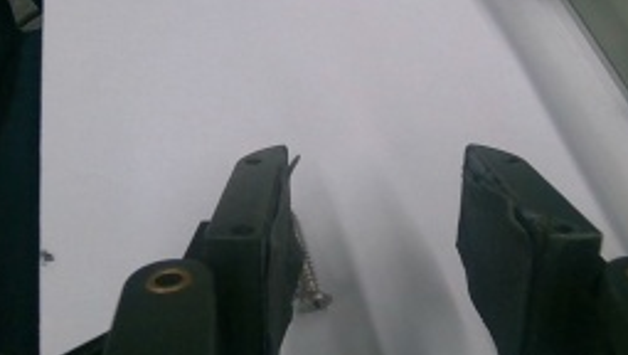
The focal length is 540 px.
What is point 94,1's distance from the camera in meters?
0.161

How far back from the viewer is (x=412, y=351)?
11.1cm

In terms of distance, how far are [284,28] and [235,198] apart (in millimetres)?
86

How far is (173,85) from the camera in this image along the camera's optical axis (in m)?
0.145

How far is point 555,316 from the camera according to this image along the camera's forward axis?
0.067 metres

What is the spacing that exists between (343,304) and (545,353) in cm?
5.4

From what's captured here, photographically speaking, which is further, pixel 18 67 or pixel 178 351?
pixel 18 67

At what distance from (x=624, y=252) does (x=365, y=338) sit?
6.2 cm

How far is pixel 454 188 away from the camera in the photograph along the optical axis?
0.420ft

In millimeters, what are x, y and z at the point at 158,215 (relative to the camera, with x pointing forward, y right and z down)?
(127, -36, 9)

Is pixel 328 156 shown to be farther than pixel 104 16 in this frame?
No

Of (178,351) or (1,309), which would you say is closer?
(178,351)

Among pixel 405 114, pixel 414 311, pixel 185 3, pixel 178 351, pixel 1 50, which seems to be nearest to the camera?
pixel 178 351

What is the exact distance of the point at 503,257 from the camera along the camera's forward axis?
0.074m

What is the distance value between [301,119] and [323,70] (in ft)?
0.057

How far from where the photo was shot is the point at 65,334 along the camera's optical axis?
0.375 feet

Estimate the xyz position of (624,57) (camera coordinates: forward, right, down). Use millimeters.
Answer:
(134, 80, -31)

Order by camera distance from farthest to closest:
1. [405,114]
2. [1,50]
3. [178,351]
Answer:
1. [1,50]
2. [405,114]
3. [178,351]

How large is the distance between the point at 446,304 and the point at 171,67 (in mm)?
95

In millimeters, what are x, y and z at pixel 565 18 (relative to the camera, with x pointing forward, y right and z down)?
(154, 74, -47)

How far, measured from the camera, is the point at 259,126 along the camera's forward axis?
138 millimetres

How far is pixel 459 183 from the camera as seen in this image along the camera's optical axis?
12.9cm

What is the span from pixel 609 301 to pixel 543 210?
0.046 ft
